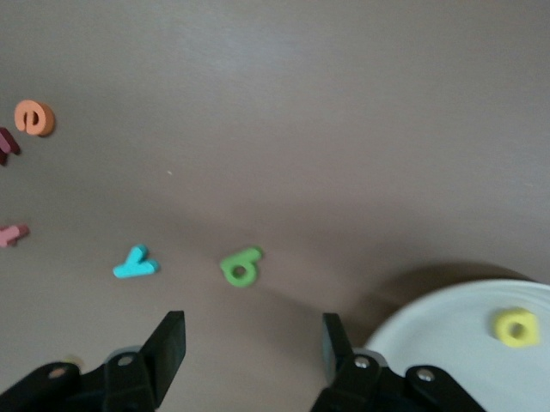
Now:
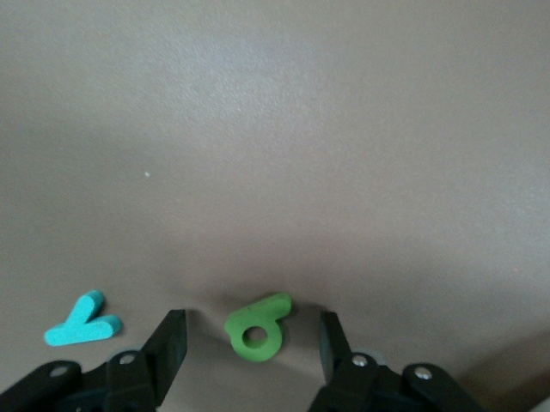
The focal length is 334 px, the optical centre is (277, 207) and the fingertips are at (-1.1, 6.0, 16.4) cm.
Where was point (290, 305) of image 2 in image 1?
[260, 254]
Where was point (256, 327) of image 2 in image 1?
[239, 266]
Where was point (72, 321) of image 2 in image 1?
[129, 263]
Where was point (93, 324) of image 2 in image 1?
[142, 264]
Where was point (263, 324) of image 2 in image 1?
[244, 264]
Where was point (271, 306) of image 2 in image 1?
[249, 254]
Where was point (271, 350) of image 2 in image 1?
[249, 280]
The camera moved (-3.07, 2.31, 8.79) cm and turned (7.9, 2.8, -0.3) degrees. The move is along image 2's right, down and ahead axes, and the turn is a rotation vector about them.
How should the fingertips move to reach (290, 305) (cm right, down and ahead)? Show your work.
In image 1: (260, 254)
Lens distortion: small
Corrected for the turn = (260, 254) rotated by (-7.9, -2.8, 0.3) degrees = (242, 302)
Disparity in x = 242 - 290 = -48 px
Pixels from centre = 242 - 277 = -35 px
Depth = (focal length * move right - pixels from centre * move ahead) / disparity = (334 * (-3.07) - (-35) * 8.79) / (-48) = (-1025.38 - (-307.65)) / (-48) = -717.73 / (-48) = 15.0 cm
Right of the camera = (x - centre x) * depth / focal length = (290 - 277) * 15.0 / 334 = 0.6 cm
Down from the camera = (y - centre y) * depth / focal length = (305 - 207) * 15.0 / 334 = 4.4 cm
From the fingertips = (right, down, depth) - fingertips = (0.6, 4.4, 15.0) - (-1.1, 6.0, 16.4) = (1.7, -1.6, -1.4) cm
Would closing now pinch that exact spot? maybe
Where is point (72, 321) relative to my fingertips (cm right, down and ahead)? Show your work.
In image 1: (129, 263)
Lens distortion: small
Corrected for the turn = (129, 263) rotated by (-7.9, -2.8, 0.3) degrees = (103, 313)
Disparity in x = 103 - 72 = 31 px
Pixels from centre = 103 - 277 = -174 px
Depth = (focal length * move right - pixels from centre * move ahead) / disparity = (334 * (-3.07) - (-174) * 8.79) / 31 = (-1025.38 - (-1529.46)) / 31 = 504.08 / 31 = 16.3 cm
Right of the camera ≈ -10.1 cm
Down from the camera ≈ 5.7 cm
From the fingertips = (right, down, depth) - fingertips = (-10.1, 5.7, 16.3) - (-1.1, 6.0, 16.4) = (-9.0, -0.3, -0.1) cm
Would closing now pinch that exact spot? no
